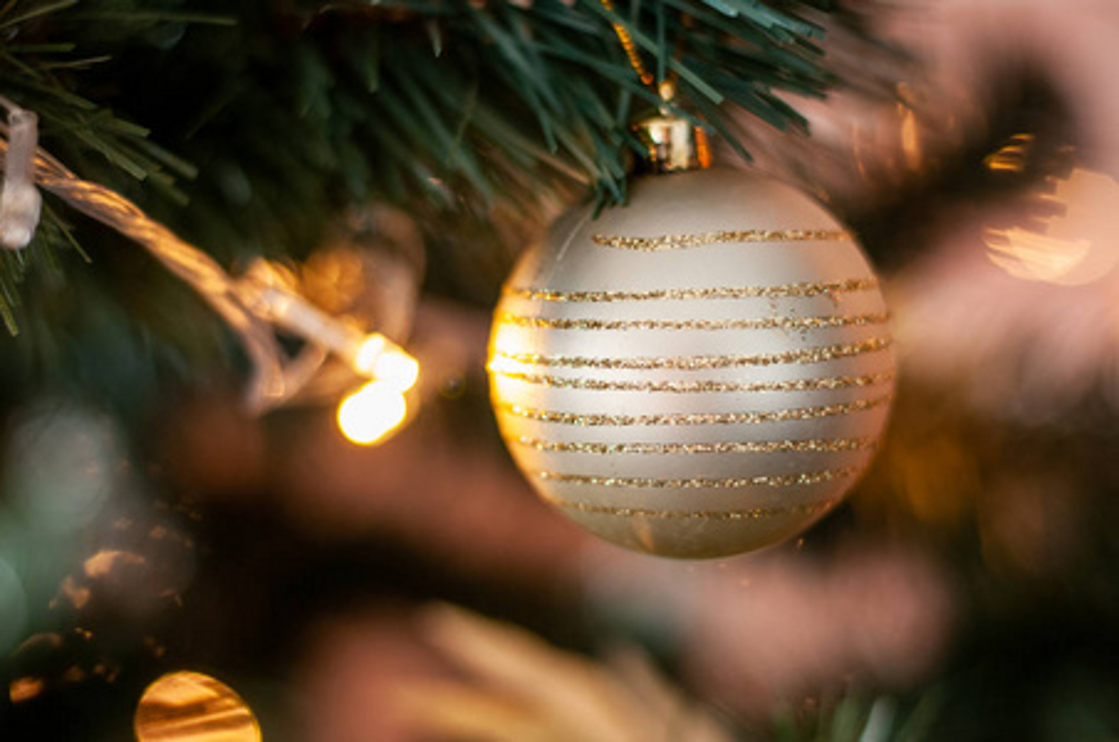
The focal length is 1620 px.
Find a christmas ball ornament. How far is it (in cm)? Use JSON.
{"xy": [694, 367], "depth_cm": 23.3}
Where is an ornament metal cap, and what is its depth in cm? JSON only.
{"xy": [674, 144], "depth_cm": 25.2}
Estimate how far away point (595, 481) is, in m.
0.24
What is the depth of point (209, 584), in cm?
33.9
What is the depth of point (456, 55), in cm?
26.1
